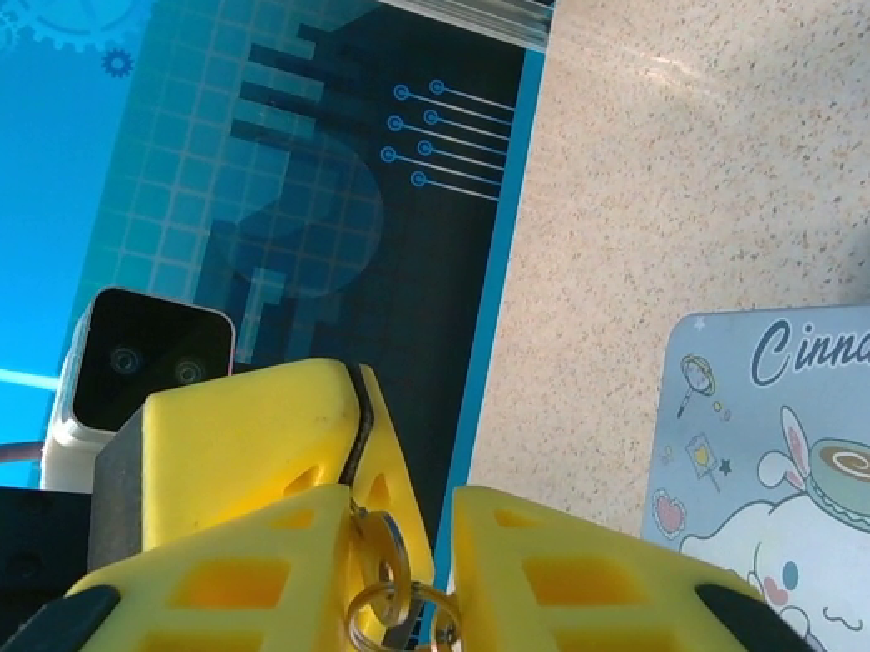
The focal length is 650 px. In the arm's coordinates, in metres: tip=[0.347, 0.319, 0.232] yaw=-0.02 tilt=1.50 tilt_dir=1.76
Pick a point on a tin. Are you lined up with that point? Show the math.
Tin: at (805, 486)
Where the gripper would land if it went straight down: right of the image
Error right in the image ≈ -0.042 m
Error up in the image ≈ 0.060 m
Image right, in the arm's axes = (cos(yaw), sin(yaw)) = (cos(-0.02), sin(-0.02)) = (1.000, -0.020)
Image up, in the arm's axes = (-sin(yaw), cos(yaw)) = (0.020, 1.000)
Move = error right × image right + error up × image up = -0.042 × (1.000, -0.020) + 0.060 × (0.020, 1.000) = (-0.041, 0.061) m
Target = tip + move = (0.347, 0.319) + (-0.041, 0.061) = (0.306, 0.380) m
Distance to move = √((-0.041)² + 0.061²) = 0.073 m
Lined up (within 0.02 m)? 0.073 ≥ 0.02, so no
